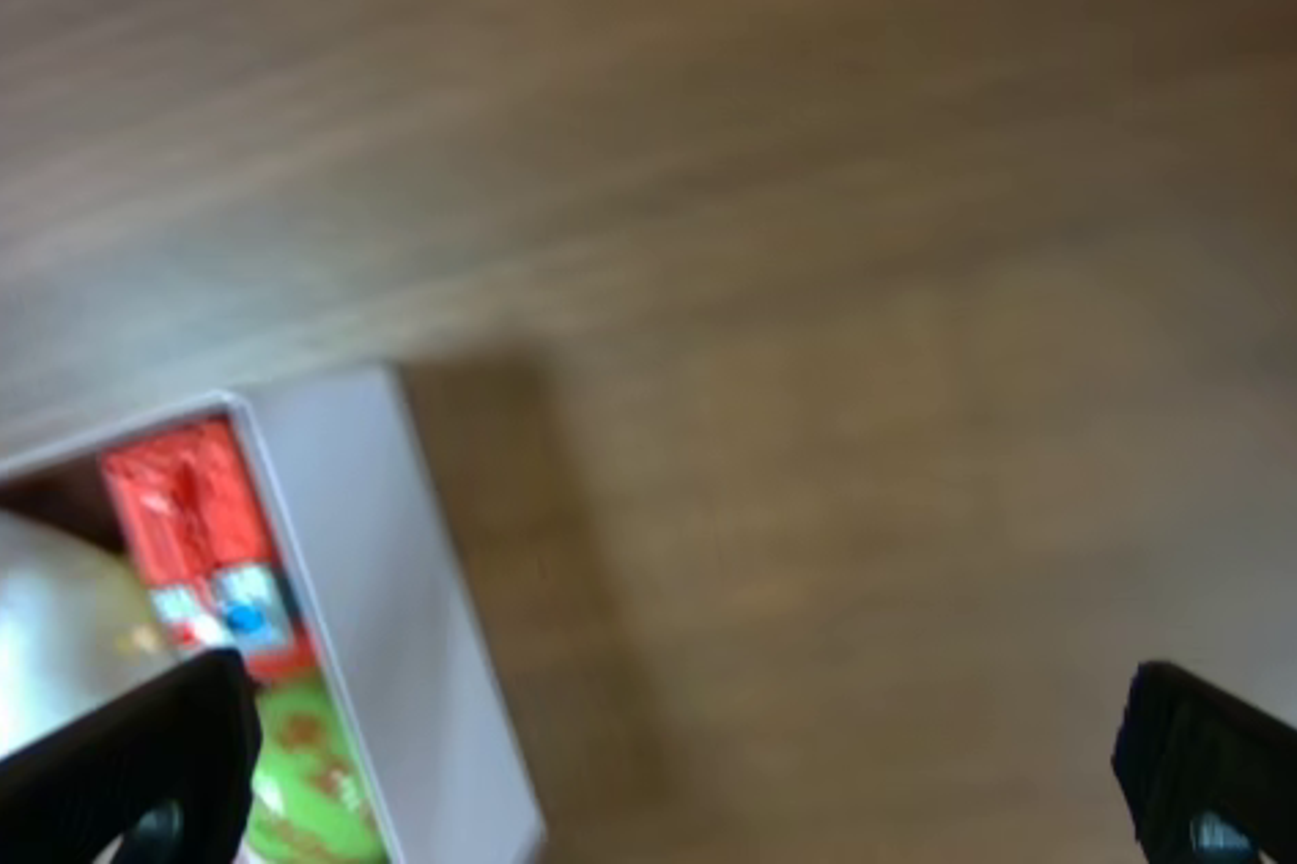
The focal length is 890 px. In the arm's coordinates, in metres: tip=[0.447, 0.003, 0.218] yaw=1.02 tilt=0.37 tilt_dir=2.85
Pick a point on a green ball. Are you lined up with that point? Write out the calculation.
Green ball: at (311, 821)
Spot straight below the gripper: (768, 416)
Gap right in the image ≈ -0.131 m
Gap up in the image ≈ -0.112 m
Image right, in the arm's axes = (cos(yaw), sin(yaw)) = (cos(1.02), sin(1.02)) = (0.523, 0.852)
Image up, in the arm's axes = (-sin(yaw), cos(yaw)) = (-0.852, 0.523)
Move = gap right × image right + gap up × image up = -0.131 × (0.523, 0.852) + (-0.112) × (-0.852, 0.523) = (0.027, -0.170) m
Target = tip + move = (0.447, 0.003) + (0.027, -0.170) = (0.474, -0.167) m
Distance to move = √(0.027² + (-0.170)²) = 0.172 m
Lined up (within 0.02 m)? 0.172 ≥ 0.02, so no
